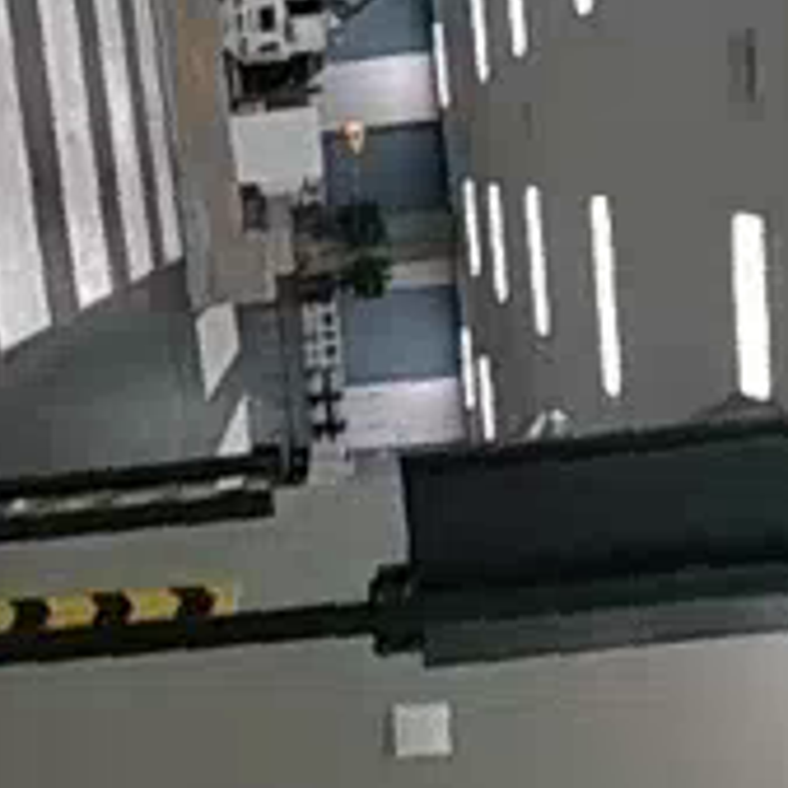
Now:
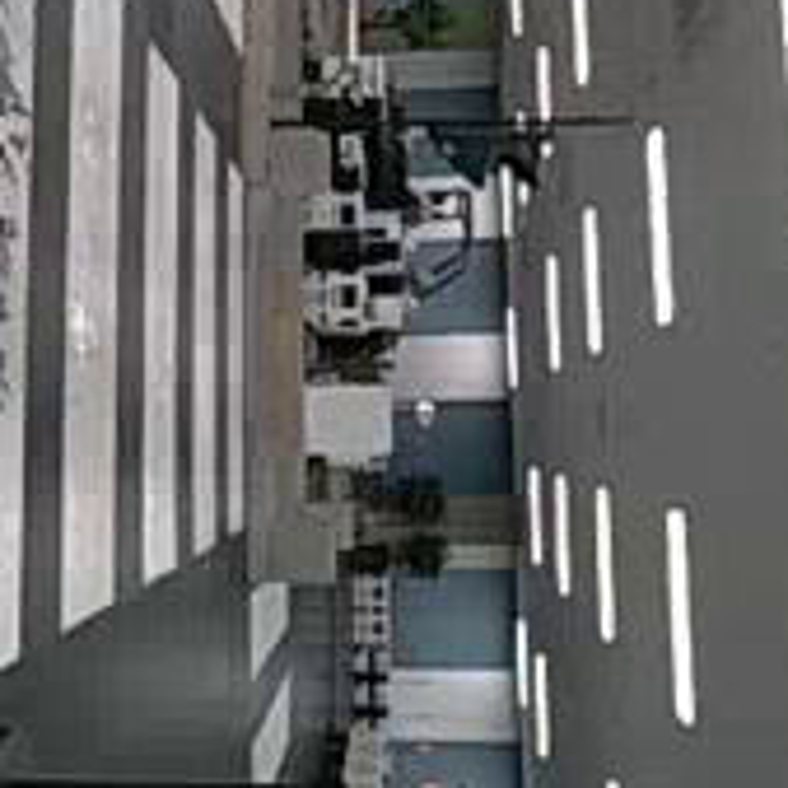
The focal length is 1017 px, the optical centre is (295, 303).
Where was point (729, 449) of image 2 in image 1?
[648, 129]
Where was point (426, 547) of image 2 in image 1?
[369, 270]
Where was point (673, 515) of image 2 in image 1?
[597, 202]
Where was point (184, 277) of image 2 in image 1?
[82, 0]
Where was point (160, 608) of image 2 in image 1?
[101, 329]
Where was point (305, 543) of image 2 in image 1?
[241, 260]
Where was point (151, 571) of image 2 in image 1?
[86, 295]
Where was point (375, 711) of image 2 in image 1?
[333, 426]
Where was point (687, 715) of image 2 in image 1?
[614, 388]
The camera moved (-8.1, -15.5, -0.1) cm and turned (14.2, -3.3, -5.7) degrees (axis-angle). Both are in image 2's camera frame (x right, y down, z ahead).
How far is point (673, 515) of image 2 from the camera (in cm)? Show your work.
In image 1: (597, 202)
Lens distortion: small
Corrected for the turn = (597, 202) rotated by (-14.2, 3.3, 5.7) degrees = (662, 490)
Parallax in y = 490 - 515 = -25 px
Pixels from centre = 490 - 303 = 187 px
Depth = (focal length * move down - pixels from centre * move ahead) / parallax = (1017 * (-15.5) - 187 * (-0.1)) / (-25) = (-15763.5 - (-18.7)) / (-25) = -15744.8 / (-25) = 629.8 cm
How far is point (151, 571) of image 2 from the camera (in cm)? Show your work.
In image 1: (86, 295)
Lens distortion: small
Corrected for the turn = (86, 295) rotated by (-14.2, 3.3, 5.7) degrees = (131, 532)
Parallax in y = 532 - 571 = -39 px
Pixels from centre = 532 - 303 = 229 px
Depth = (focal length * move down - pixels from centre * move ahead) / parallax = (1017 * (-15.5) - 229 * (-0.1)) / (-39) = (-15763.5 - (-22.9)) / (-39) = -15740.6 / (-39) = 403.6 cm
